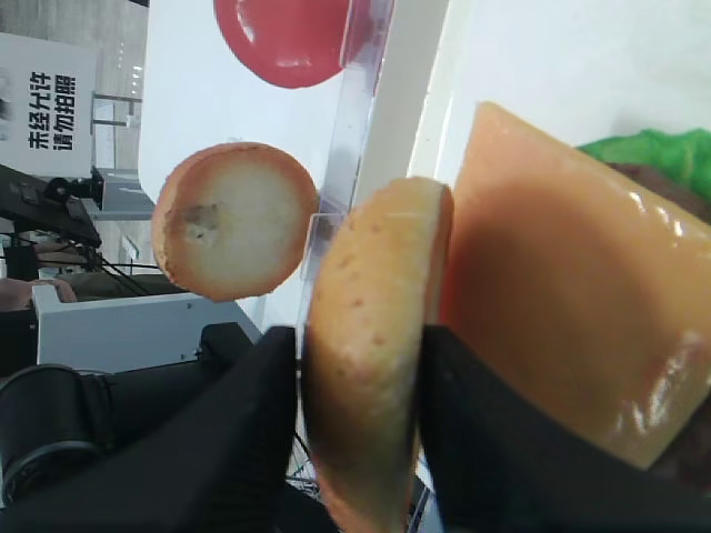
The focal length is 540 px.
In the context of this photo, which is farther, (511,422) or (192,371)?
(192,371)

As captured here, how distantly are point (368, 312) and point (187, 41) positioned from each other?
19.16 inches

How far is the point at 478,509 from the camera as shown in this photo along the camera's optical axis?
7.4cm

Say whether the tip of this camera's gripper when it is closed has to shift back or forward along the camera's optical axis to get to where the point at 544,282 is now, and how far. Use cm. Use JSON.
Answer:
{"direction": "forward", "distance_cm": 2.7}

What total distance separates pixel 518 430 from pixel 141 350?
88.5 centimetres

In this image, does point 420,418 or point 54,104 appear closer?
point 420,418

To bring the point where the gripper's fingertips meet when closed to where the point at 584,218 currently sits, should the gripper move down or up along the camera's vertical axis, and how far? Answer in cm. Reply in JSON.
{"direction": "up", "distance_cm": 3.3}

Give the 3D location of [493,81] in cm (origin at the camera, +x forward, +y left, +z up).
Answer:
(23.1, -5.7, 7.1)

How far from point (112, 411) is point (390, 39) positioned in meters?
0.315

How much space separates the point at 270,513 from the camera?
9.6 cm

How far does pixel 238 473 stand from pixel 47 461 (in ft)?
1.133

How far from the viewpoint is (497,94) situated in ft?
0.757

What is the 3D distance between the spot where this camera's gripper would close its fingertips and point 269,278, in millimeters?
204

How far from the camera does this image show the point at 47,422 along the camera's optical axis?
365mm

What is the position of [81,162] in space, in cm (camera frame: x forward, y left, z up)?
(223.7, 113.4, 35.4)

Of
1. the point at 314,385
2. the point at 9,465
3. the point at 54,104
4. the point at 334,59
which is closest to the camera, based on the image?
the point at 314,385

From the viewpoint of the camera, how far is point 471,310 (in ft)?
0.561

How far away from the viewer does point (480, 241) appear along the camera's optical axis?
6.53 inches

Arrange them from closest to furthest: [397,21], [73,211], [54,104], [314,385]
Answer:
[314,385] < [397,21] < [73,211] < [54,104]

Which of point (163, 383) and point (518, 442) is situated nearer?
point (518, 442)

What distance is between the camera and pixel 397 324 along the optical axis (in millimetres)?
104

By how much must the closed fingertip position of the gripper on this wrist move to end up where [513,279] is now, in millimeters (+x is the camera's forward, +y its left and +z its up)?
(34, -45, 16)

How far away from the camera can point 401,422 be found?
0.104 meters

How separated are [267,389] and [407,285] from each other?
3.4 cm

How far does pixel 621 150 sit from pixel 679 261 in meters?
0.050

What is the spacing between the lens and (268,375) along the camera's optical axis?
9.4 centimetres

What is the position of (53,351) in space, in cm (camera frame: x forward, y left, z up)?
(79.1, 44.1, -14.8)
